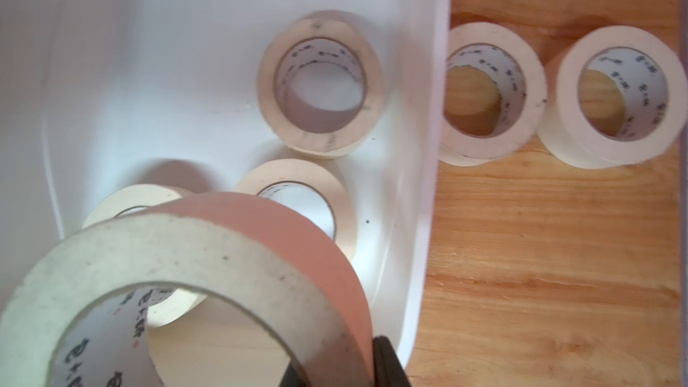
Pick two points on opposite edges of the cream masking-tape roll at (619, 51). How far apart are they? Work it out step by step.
True span ≈ 12.3 cm
Opposite edges: (607, 166), (625, 26)
Apparent span = √((625 - 607)² + (166 - 26)²) = 141 px
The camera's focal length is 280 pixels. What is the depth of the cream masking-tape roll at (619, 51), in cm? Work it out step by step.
Depth = focal length × true span / apparent span = 280 × 12.3 / 141 = 24.4 cm
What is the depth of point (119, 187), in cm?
27.3
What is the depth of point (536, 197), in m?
0.28
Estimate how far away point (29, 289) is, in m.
0.07
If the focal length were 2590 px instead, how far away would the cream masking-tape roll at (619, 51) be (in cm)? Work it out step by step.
Depth = focal length × true span / apparent span = 2590 × 12.3 / 141 = 225.9 cm
